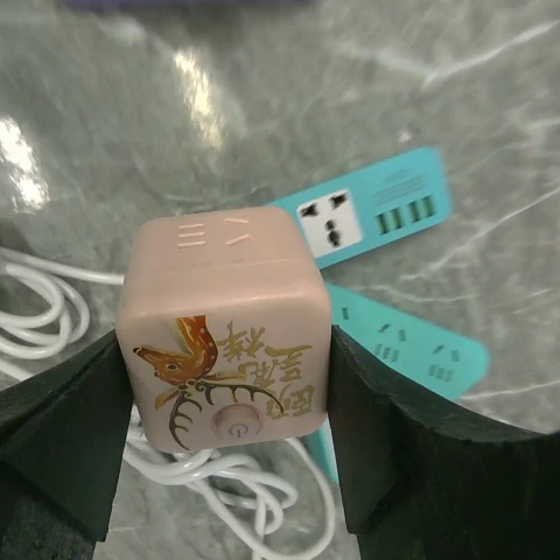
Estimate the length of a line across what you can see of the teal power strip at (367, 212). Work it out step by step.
Actual size ≈ 4.8 cm
Edge pixels: (352, 171), (380, 245)
Apparent size = sqrt((380 - 352)^2 + (245 - 171)^2) = 79 px
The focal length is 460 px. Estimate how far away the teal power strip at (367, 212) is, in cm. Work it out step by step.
Depth = focal length * actual size / apparent size = 460 * 4.8 / 79 = 27.9 cm
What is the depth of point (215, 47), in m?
0.280
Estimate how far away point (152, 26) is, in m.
0.273
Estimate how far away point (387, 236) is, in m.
0.283
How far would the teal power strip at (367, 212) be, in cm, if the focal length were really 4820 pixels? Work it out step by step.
Depth = focal length * actual size / apparent size = 4820 * 4.8 / 79 = 292.9 cm
